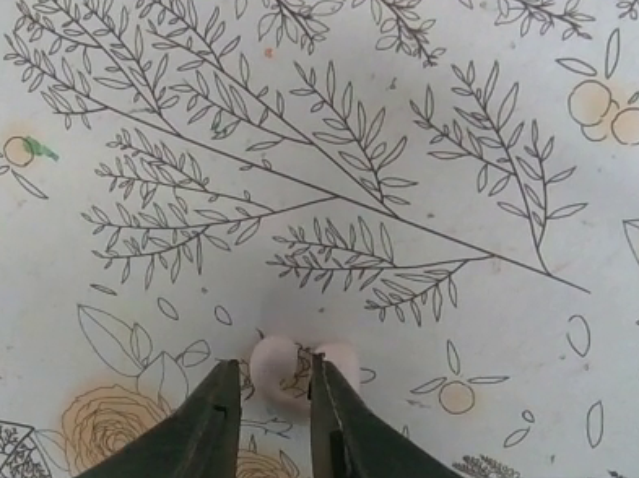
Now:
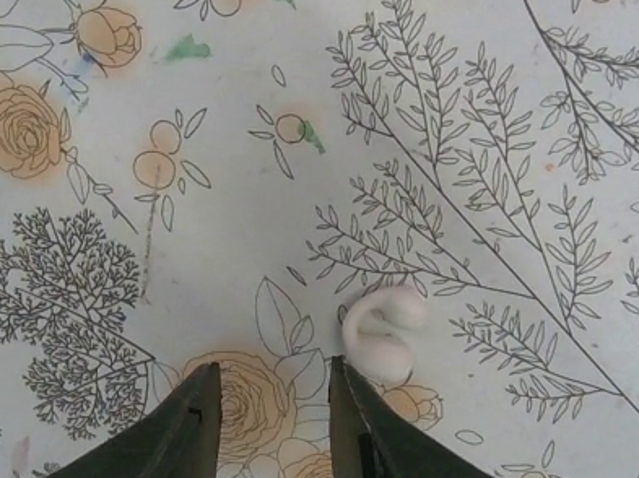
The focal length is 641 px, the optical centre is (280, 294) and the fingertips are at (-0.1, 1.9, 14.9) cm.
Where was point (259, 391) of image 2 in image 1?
[136, 418]
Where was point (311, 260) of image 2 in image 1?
[107, 268]
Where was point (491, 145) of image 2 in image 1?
[200, 63]
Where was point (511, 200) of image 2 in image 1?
[252, 108]
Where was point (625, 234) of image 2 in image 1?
[388, 80]
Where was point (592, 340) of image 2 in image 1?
[424, 211]
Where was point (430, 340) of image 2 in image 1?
[260, 292]
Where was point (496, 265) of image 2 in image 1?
[278, 182]
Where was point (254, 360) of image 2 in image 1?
[115, 389]
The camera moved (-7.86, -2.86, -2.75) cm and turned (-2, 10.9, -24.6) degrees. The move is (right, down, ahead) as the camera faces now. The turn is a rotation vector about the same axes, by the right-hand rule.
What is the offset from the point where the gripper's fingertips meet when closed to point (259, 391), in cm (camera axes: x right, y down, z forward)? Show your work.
In image 1: (136, 418)
Lens distortion: small
Corrected for the turn = (136, 418) rotated by (2, -10.9, 24.6) degrees = (-32, 301)
Disparity in x = -32 - 259 = -291 px
Pixels from centre = -32 - 280 = -312 px
Depth = (focal length * move right - pixels from centre * move ahead) / disparity = (641 * (-7.86) - (-312) * (-2.75)) / (-291) = (-5038.26 - 858) / (-291) = -5896.26 / (-291) = 20.3 cm
Right of the camera = (x - centre x) * depth / focal length = (259 - 280) * 20.3 / 641 = -0.7 cm
Down from the camera = (y - centre y) * depth / focal length = (391 - 294) * 20.3 / 641 = 3.1 cm
Offset = (right, down, depth) - fingertips = (-0.7, 3.1, 20.3) - (-0.1, 1.9, 14.9) = (-0.6, 1.2, 5.4) cm
Between the fingers? no
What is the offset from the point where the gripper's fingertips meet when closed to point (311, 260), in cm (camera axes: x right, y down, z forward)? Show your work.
In image 1: (107, 268)
Lens distortion: small
Corrected for the turn = (107, 268) rotated by (2, -10.9, 24.6) degrees = (5, 142)
Disparity in x = 5 - 311 = -306 px
Pixels from centre = 5 - 280 = -275 px
Depth = (focal length * move right - pixels from centre * move ahead) / disparity = (641 * (-7.86) - (-275) * (-2.75)) / (-306) = (-5038.26 - 756.25) / (-306) = -5794.51 / (-306) = 18.9 cm
Right of the camera = (x - centre x) * depth / focal length = (311 - 280) * 18.9 / 641 = 0.9 cm
Down from the camera = (y - centre y) * depth / focal length = (260 - 294) * 18.9 / 641 = -1.0 cm
Offset = (right, down, depth) - fingertips = (0.9, -1.0, 18.9) - (-0.1, 1.9, 14.9) = (1.0, -2.9, 4.0) cm
Between the fingers? no
